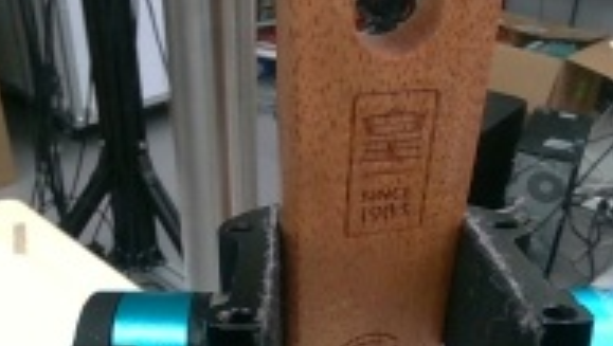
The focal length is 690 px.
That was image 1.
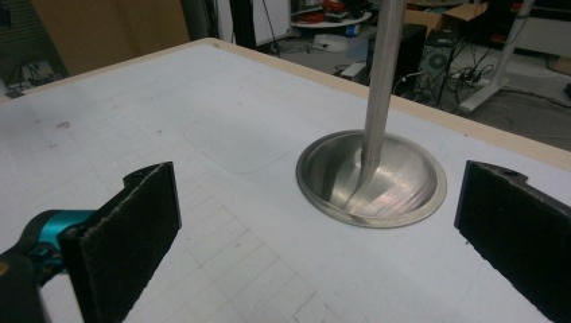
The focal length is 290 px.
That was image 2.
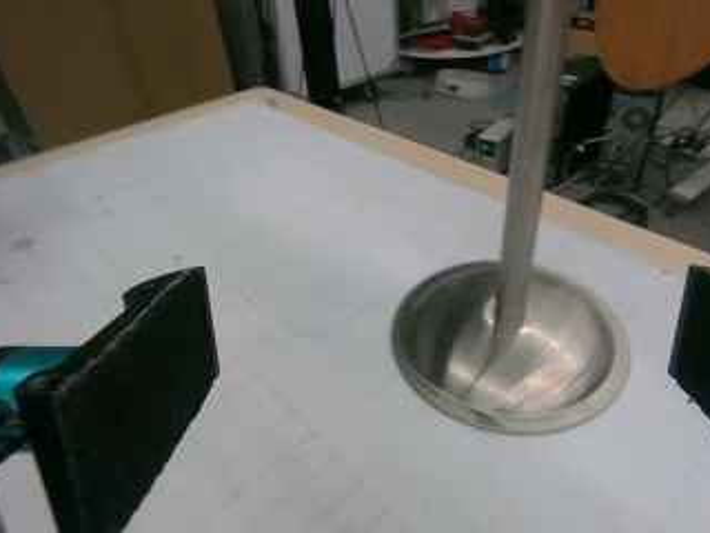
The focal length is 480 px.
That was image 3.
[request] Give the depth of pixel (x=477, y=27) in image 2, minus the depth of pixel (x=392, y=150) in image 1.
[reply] 2188mm
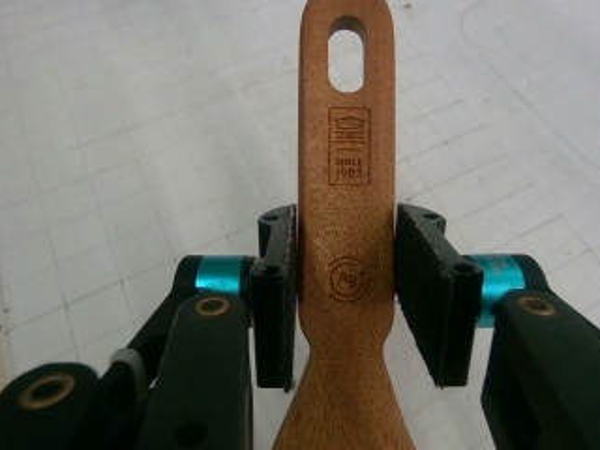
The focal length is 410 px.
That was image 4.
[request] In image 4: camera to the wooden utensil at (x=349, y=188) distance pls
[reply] approximately 88mm
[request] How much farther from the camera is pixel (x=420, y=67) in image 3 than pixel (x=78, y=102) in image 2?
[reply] 2291mm
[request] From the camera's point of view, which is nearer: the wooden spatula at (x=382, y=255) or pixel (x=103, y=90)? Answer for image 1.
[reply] the wooden spatula at (x=382, y=255)
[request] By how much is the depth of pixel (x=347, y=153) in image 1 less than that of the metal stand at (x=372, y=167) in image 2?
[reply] 212mm
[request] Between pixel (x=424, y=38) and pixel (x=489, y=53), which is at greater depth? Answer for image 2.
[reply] pixel (x=489, y=53)
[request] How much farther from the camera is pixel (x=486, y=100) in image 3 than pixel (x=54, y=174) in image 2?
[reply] 2047mm
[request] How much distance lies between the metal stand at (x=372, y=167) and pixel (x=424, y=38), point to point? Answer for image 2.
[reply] approximately 1671mm
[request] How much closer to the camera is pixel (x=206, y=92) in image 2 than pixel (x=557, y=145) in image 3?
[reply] 1066mm
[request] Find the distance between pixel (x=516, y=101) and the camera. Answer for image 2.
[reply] approximately 1625mm
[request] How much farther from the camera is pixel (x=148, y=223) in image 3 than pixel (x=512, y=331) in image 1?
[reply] 387mm
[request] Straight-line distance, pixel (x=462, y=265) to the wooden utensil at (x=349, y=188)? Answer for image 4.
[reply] approximately 28mm
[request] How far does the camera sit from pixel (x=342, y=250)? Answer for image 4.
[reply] approximately 89mm
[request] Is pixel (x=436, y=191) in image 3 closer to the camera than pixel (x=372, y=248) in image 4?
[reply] no
